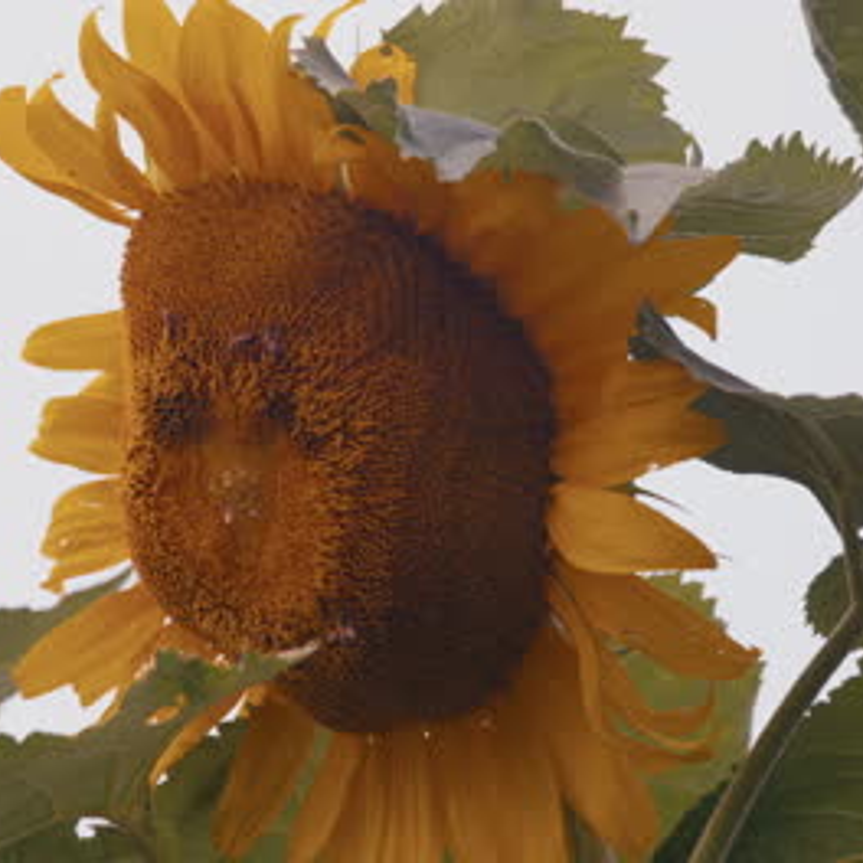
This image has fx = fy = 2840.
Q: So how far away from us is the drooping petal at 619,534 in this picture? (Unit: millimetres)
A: The drooping petal at 619,534 lies at roughly 830 mm from the camera.
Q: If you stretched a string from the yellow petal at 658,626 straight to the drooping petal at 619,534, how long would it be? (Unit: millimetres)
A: In the real scene, the yellow petal at 658,626 and the drooping petal at 619,534 are separated by 40 mm, point to point.
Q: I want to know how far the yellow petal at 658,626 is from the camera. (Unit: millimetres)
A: By my estimate, the yellow petal at 658,626 is 855 mm from the camera.
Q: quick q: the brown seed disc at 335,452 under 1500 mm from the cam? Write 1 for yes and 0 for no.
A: 1
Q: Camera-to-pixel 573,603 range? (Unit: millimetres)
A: From where the picture was taken, pixel 573,603 is about 861 mm away.
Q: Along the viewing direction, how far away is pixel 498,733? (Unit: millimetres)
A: Looking through the camera, pixel 498,733 is about 892 mm away.
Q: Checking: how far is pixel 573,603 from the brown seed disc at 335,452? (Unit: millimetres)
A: Measured in 3D, the distance from pixel 573,603 to the brown seed disc at 335,452 is 86 mm.
